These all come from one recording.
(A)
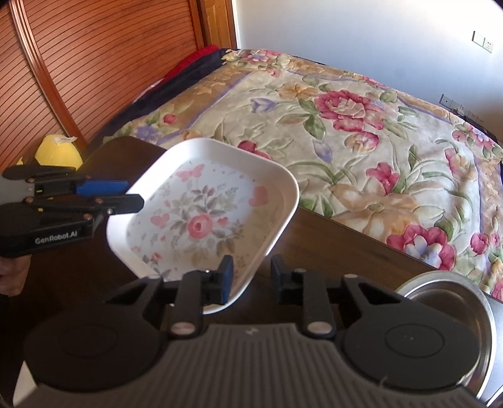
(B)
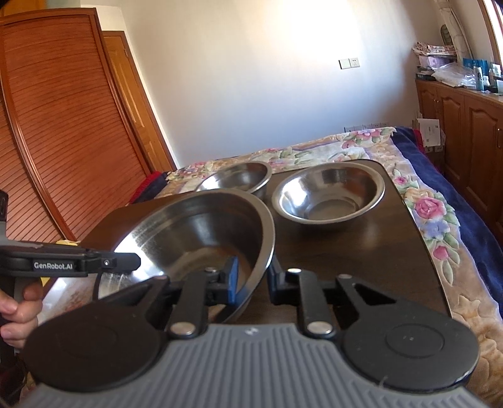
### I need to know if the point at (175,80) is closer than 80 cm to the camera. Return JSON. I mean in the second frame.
{"value": false}

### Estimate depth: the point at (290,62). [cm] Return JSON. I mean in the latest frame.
{"value_cm": 168.8}

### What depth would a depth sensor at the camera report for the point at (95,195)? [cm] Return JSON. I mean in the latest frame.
{"value_cm": 100.4}

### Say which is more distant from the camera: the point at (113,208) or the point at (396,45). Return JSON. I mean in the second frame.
{"value": "point at (396,45)"}

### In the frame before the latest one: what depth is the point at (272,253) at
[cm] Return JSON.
{"value_cm": 17.7}

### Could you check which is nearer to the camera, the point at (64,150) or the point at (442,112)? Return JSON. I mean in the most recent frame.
{"value": "point at (64,150)"}

